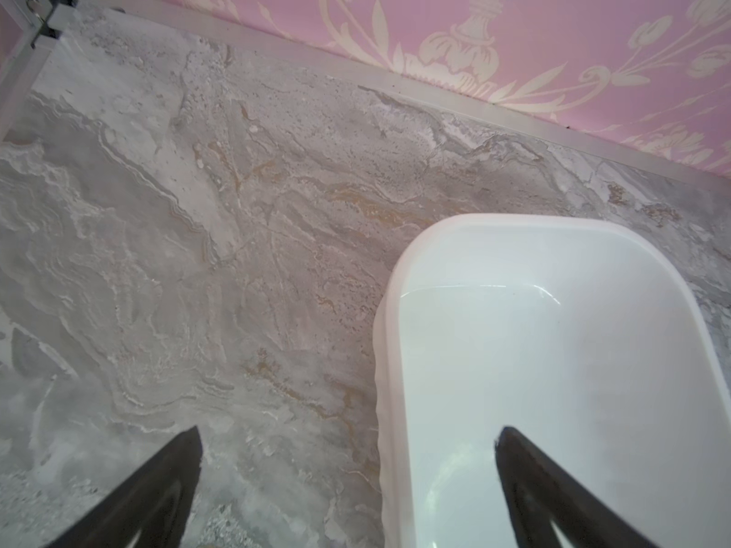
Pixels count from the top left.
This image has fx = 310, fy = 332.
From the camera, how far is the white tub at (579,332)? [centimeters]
21.3 cm
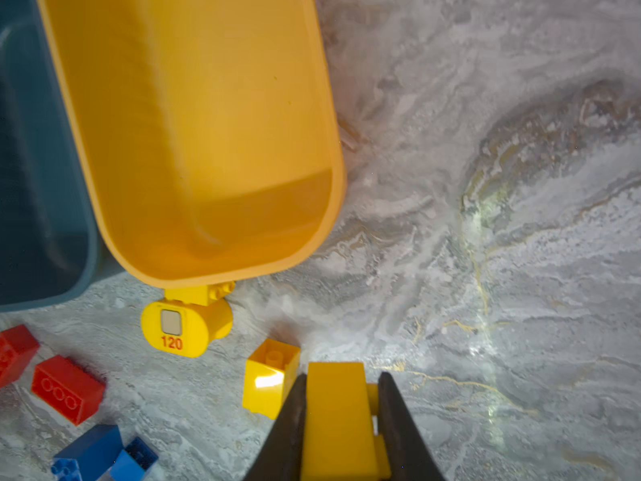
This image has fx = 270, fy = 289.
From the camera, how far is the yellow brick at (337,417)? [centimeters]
7.6 cm
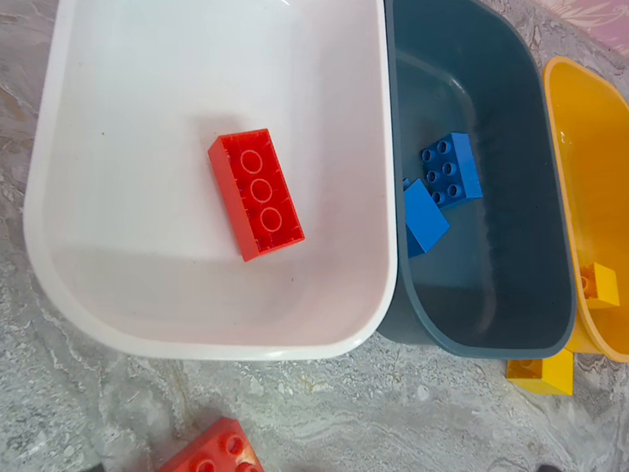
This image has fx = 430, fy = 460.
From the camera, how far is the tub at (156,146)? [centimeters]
24.0 cm
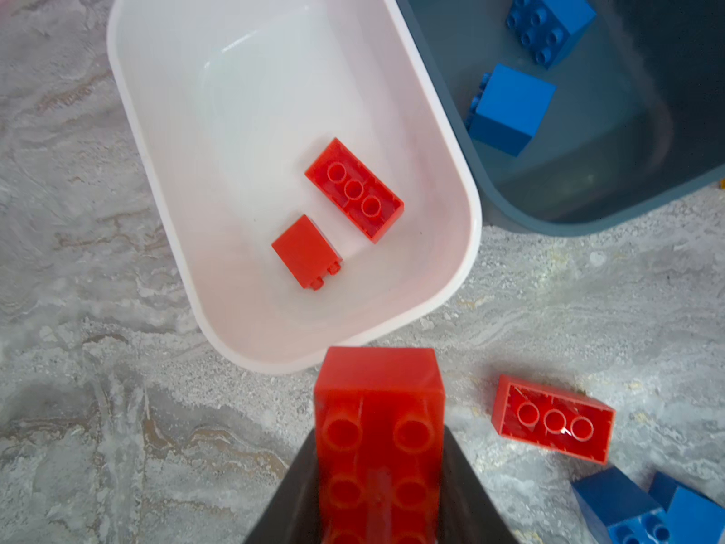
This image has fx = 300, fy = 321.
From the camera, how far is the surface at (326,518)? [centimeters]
7.8 cm
